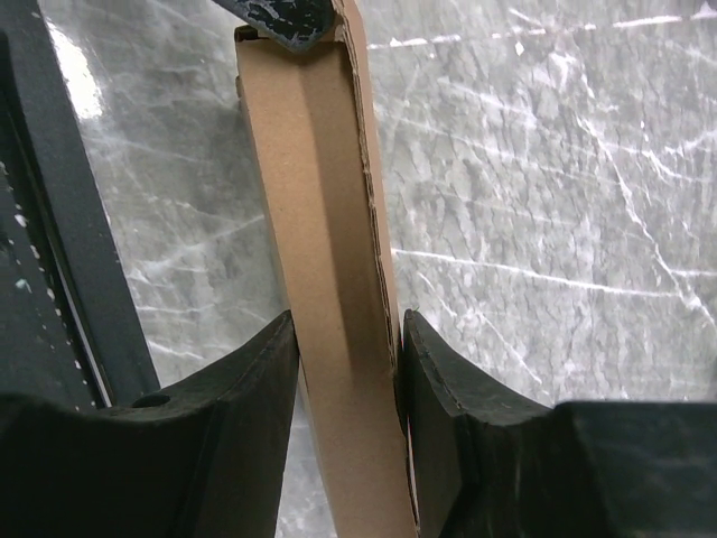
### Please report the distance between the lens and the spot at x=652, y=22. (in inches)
11.9 in

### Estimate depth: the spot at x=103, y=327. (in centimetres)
24.0 cm

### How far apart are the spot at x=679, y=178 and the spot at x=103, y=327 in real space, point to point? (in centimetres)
42.1 cm

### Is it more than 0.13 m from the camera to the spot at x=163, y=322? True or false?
True

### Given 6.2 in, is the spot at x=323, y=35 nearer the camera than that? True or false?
True

